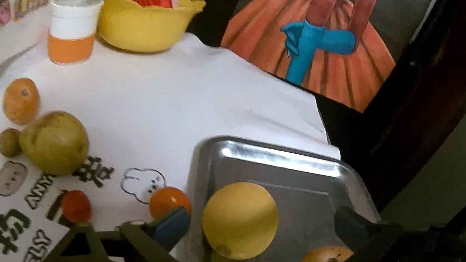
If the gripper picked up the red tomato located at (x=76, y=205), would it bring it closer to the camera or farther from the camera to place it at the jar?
Farther
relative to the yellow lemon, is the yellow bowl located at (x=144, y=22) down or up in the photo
Up
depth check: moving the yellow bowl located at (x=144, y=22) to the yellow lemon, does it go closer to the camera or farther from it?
Closer
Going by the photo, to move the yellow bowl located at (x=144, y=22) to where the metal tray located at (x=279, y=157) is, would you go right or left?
Right
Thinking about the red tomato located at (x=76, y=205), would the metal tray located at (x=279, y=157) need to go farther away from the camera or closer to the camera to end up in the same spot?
Closer
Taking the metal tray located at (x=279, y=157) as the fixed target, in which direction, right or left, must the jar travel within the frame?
Right
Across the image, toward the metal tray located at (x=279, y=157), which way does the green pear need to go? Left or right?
Right
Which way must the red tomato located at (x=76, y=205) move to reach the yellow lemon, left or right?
Right
